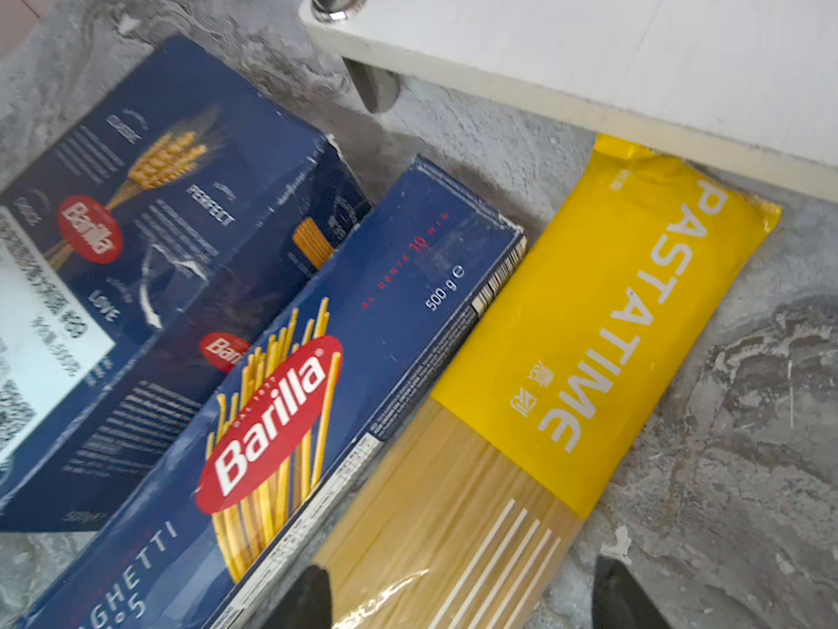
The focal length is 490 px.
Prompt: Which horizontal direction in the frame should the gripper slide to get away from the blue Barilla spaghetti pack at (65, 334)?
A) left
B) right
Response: B

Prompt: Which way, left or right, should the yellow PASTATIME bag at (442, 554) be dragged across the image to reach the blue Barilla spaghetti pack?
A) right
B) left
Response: B

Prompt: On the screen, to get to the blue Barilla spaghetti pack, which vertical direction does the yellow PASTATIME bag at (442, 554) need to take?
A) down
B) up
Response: B

